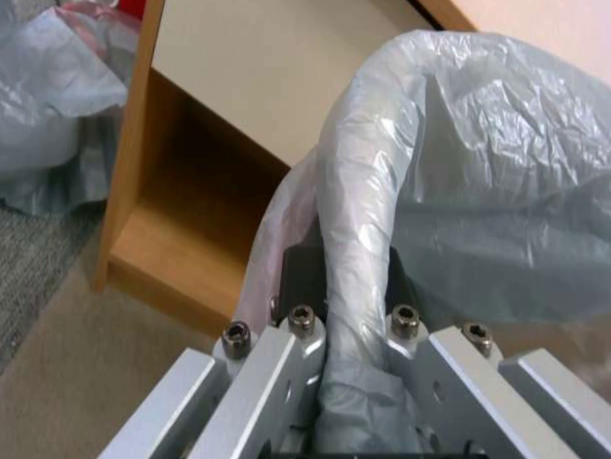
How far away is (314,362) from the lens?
0.095 meters

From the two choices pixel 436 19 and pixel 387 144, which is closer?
pixel 387 144

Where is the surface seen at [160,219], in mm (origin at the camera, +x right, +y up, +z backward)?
(-206, 11, -460)

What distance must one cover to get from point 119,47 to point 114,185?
0.831 feet

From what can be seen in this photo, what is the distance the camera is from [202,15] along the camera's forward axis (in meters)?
0.250

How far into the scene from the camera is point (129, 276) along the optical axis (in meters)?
0.424

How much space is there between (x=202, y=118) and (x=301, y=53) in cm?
41.7

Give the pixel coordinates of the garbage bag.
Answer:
(353,212)

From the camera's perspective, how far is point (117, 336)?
1.357 ft

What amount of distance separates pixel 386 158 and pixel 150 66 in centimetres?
24.3

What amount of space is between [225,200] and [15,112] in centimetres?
28.3

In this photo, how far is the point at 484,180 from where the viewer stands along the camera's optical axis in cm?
13.5

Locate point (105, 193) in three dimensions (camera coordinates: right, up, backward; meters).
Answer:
(-0.279, 0.037, -0.450)

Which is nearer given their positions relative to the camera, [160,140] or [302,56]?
[302,56]

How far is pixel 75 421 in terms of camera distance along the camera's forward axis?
1.151 feet

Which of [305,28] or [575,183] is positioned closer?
[575,183]

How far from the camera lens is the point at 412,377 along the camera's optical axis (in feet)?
0.295

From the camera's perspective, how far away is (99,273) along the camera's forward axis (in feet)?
1.345
